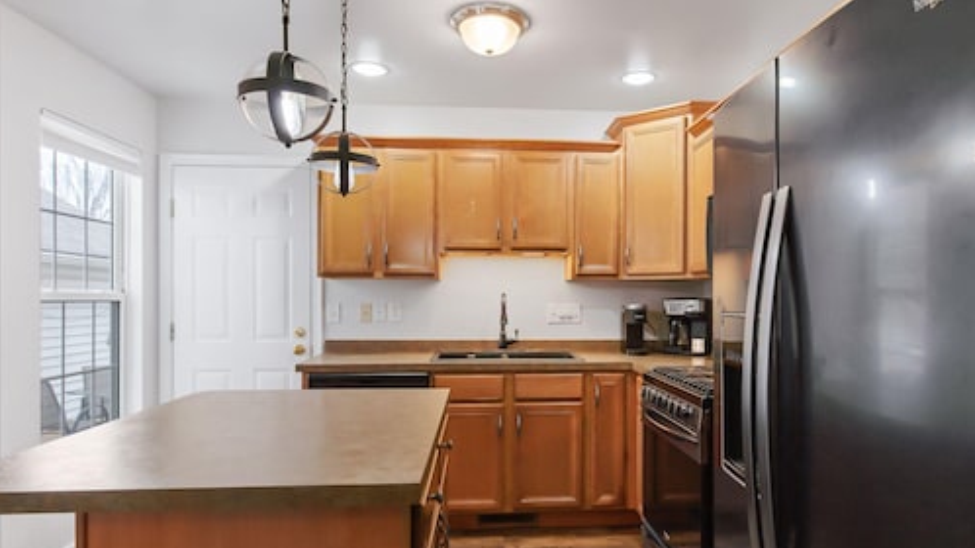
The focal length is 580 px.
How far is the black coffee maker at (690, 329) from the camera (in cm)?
343.4
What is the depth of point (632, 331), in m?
3.56
